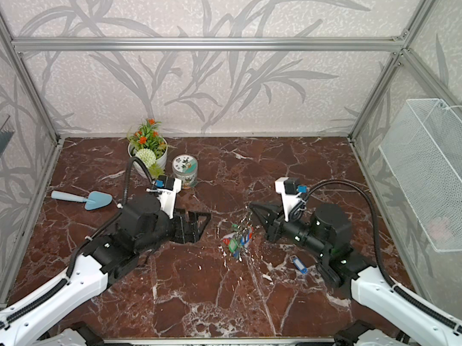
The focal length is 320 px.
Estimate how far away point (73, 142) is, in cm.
122.8
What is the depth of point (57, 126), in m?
1.237
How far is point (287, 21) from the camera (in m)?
0.949
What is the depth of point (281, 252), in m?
0.932
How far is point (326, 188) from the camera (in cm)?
108.2
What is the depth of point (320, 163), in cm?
116.9
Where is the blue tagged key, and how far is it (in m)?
(296, 261), 0.911 m
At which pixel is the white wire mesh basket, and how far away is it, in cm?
(458, 205), 78.2 cm
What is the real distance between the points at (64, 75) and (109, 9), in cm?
29.6
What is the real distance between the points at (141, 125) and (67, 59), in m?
0.321
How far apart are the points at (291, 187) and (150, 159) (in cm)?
45.9
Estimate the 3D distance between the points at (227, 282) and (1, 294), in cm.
63.7
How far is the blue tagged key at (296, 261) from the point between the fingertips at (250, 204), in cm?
27.5
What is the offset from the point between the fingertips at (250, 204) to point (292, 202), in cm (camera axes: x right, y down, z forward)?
7.4, -1.8, -9.4
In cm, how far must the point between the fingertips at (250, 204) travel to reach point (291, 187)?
14.1
